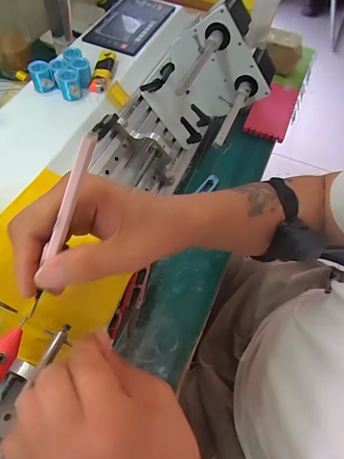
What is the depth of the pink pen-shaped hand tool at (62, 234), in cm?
21.1
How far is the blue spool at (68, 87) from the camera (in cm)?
41.9
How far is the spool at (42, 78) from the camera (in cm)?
42.2
